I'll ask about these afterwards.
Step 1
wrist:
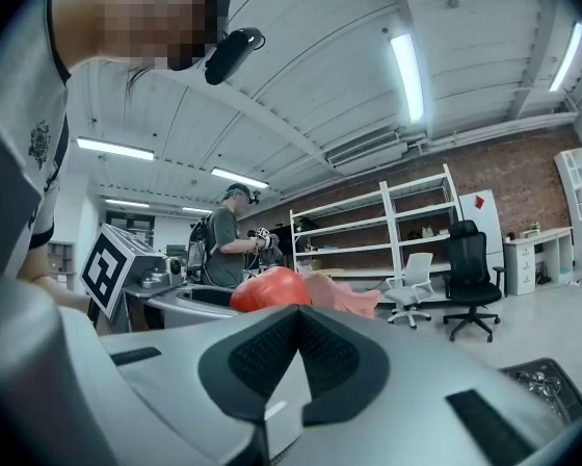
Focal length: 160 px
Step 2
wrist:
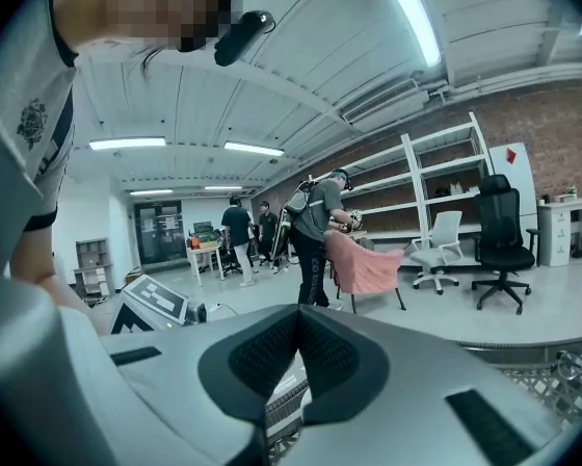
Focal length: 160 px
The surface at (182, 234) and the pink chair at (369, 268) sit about 5.37 metres from each other.
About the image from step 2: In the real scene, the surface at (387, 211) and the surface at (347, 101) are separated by 1.79 metres, point to point.
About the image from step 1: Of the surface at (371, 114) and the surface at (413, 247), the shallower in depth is the surface at (371, 114).
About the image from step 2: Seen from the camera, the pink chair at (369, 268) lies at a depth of 1.11 metres.
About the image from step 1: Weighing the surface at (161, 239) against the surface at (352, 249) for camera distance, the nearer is the surface at (352, 249).
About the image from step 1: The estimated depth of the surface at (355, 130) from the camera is 1.94 metres.
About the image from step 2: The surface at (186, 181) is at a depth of 3.78 metres.
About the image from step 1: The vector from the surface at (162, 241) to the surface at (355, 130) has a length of 5.43 metres.
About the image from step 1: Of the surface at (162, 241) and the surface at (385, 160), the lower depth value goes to the surface at (385, 160).
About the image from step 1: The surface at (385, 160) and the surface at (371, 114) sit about 0.92 metres from each other.
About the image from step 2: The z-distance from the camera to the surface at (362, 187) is 2.13 metres.
